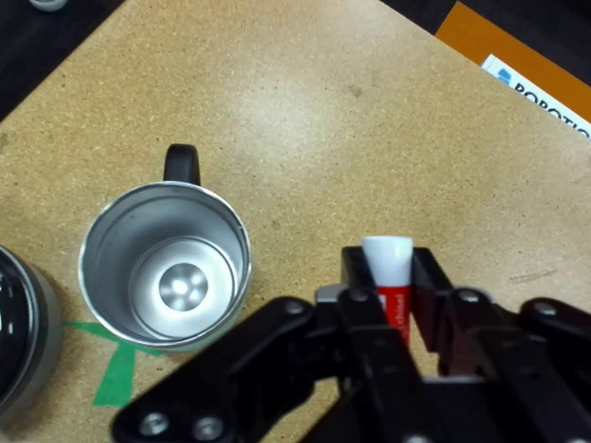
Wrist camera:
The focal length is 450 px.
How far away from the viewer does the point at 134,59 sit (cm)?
About 39.0 cm
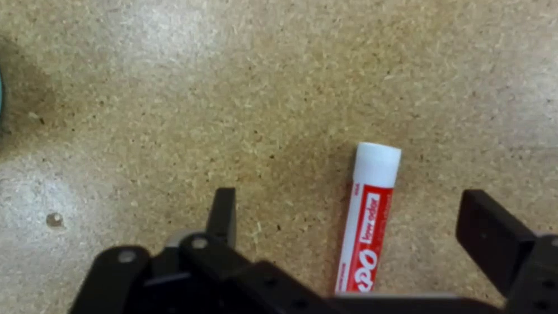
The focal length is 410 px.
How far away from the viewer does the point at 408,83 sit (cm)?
About 17.7 cm
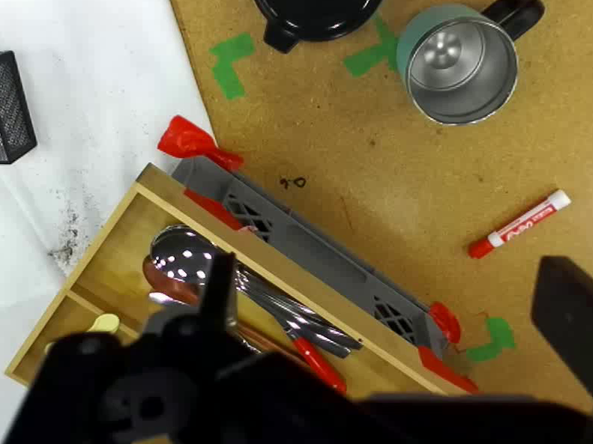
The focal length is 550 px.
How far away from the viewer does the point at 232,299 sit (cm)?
About 13.4 cm
